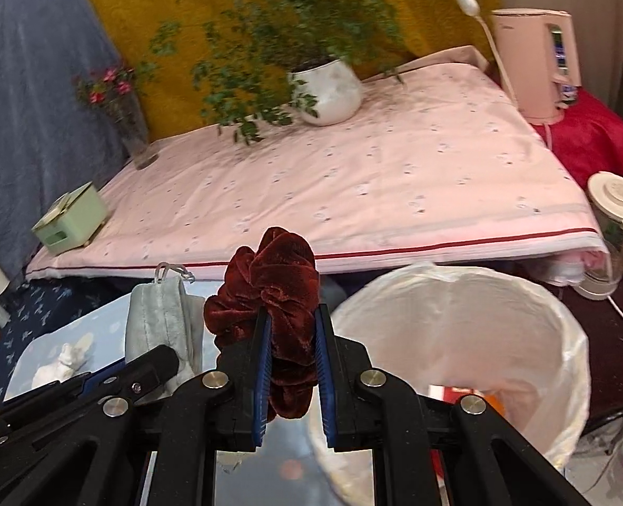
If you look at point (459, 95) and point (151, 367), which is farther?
point (459, 95)

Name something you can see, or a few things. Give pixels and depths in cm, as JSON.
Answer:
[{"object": "white-lined trash bin", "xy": [550, 346], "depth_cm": 23.7}, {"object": "dark red velvet scrunchie", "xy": [273, 298], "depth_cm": 12.6}, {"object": "grey face mask", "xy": [158, 322], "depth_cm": 16.3}]

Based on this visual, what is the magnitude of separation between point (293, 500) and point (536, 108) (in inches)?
29.25

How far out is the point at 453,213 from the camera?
1.128ft

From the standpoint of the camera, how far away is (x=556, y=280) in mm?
305

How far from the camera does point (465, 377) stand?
0.394 m

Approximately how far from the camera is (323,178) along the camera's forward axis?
0.508 metres

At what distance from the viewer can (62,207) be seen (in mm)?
600

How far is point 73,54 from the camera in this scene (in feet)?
2.541

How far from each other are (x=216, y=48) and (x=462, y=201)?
0.677 m

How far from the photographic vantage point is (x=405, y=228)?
0.355 m

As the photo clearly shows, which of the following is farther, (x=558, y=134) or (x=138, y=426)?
(x=558, y=134)

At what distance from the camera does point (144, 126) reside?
104.3 cm

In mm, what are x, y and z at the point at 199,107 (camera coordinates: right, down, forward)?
(-398, -520, 1041)

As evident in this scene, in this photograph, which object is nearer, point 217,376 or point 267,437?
point 217,376

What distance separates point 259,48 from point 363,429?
75.2 cm

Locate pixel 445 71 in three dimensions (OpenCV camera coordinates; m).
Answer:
(0.348, -0.455, 0.690)

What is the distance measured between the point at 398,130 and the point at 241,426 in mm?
582
